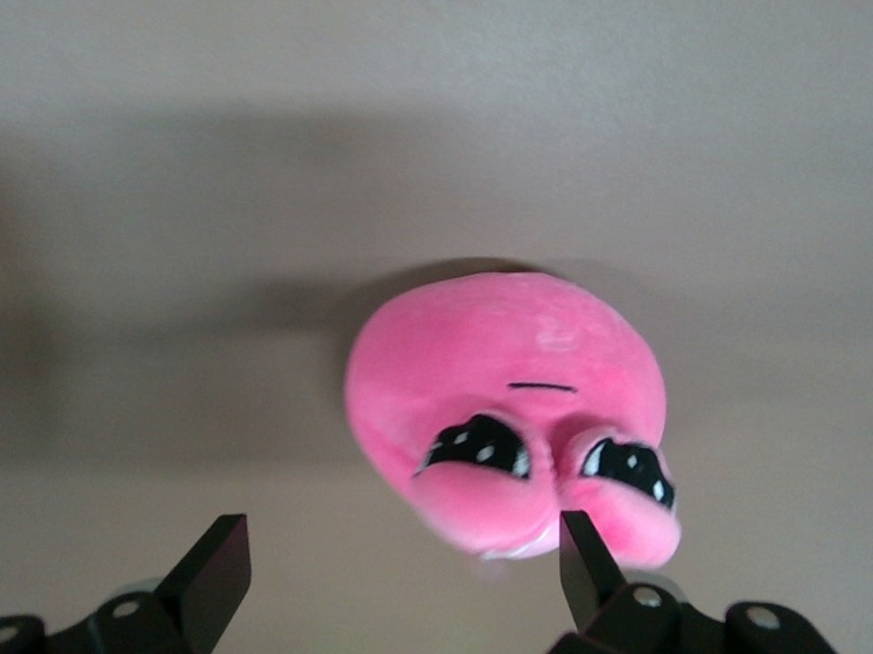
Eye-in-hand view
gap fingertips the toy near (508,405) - 0.093 meters.
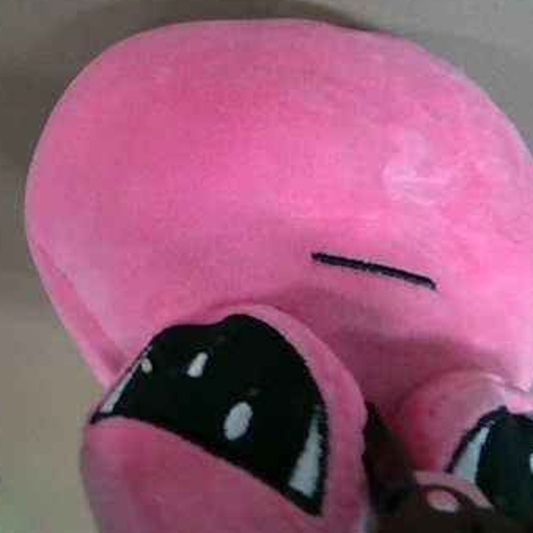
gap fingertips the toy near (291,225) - 0.062 meters.
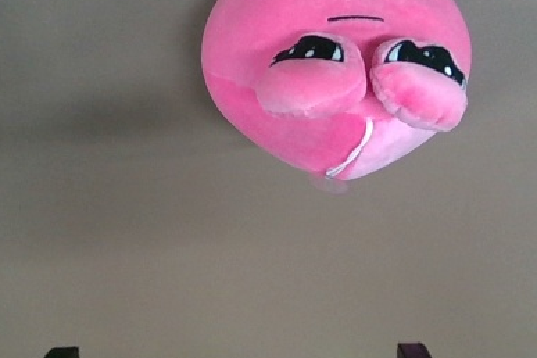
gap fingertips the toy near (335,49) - 0.170 meters.
